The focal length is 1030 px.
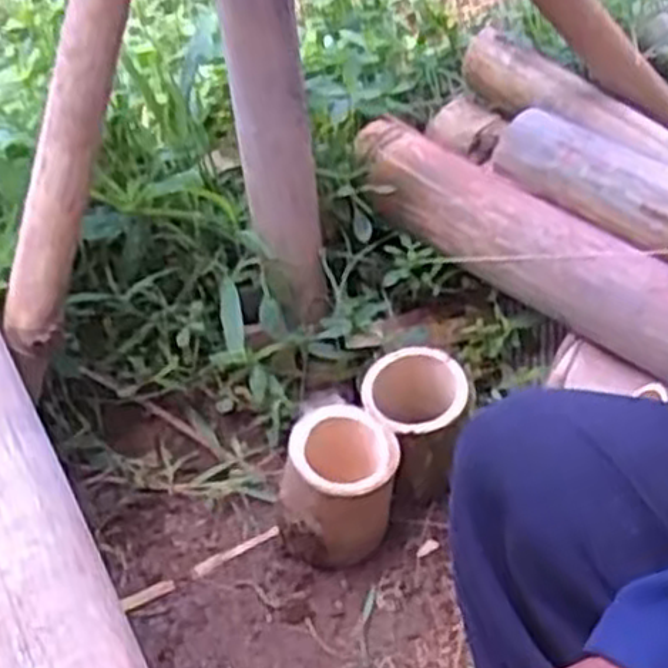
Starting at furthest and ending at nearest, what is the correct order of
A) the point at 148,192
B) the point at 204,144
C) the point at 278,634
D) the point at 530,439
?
the point at 204,144 > the point at 148,192 > the point at 278,634 > the point at 530,439

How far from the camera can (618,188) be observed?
80.9 centimetres

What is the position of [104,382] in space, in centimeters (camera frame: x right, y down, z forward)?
(-18.9, 4.1, 87.0)

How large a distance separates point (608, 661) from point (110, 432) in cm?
57.1

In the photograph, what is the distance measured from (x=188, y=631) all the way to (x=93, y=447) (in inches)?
7.20

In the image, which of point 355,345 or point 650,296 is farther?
point 355,345

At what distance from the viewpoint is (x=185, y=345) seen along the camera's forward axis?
861mm

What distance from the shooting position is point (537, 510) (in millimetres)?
504

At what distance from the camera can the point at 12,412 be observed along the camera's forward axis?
2.154 feet

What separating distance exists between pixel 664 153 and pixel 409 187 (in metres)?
0.21

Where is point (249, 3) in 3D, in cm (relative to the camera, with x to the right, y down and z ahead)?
(-5.6, -22.6, 73.4)

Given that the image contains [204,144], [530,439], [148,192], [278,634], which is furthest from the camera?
[204,144]

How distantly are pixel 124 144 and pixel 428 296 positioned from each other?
0.29 m

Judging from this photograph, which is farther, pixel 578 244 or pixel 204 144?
pixel 204 144

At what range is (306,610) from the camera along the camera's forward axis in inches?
29.60

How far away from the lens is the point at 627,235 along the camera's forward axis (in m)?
0.80

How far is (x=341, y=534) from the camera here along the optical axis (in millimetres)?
738

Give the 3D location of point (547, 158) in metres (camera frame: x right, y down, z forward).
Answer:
(0.175, -0.143, 0.841)

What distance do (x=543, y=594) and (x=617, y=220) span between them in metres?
0.40

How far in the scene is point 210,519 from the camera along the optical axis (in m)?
0.81

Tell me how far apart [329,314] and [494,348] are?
145 millimetres

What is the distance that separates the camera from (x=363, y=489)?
2.347ft

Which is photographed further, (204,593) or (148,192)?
(148,192)
